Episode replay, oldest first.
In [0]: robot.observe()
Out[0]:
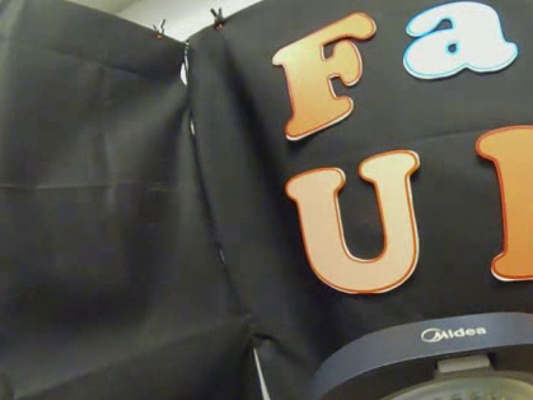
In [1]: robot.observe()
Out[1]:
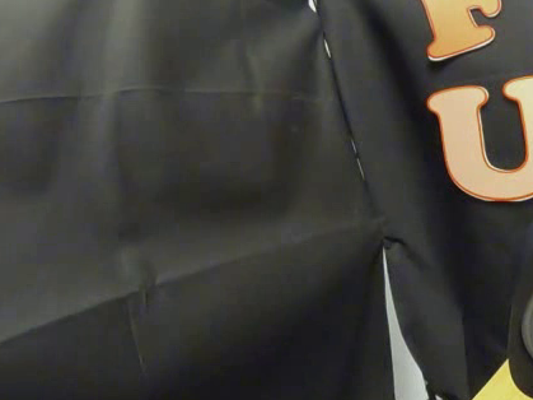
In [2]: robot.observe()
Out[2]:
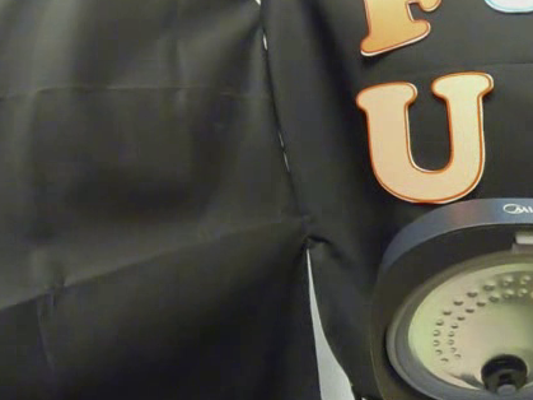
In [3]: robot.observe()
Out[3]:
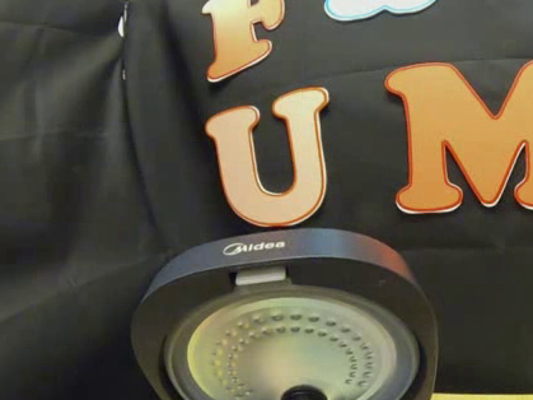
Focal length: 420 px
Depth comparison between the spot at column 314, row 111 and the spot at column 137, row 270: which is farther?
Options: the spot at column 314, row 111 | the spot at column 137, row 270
the spot at column 137, row 270
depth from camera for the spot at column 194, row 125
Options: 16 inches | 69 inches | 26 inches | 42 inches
42 inches
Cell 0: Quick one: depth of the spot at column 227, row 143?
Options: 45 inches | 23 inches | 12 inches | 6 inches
45 inches
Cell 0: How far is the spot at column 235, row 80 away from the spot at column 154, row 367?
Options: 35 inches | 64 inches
35 inches
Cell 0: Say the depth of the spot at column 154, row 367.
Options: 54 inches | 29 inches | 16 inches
29 inches
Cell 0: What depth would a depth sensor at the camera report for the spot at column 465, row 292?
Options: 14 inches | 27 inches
27 inches
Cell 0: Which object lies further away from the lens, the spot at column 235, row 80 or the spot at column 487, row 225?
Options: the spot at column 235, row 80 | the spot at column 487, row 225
the spot at column 235, row 80
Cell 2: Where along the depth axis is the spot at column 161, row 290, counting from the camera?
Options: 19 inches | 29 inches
29 inches
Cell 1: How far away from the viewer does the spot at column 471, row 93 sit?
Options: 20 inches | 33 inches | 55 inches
33 inches
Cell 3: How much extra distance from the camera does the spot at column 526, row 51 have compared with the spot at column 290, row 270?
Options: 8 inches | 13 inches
13 inches
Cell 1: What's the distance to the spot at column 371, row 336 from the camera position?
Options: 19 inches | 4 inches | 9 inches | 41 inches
41 inches
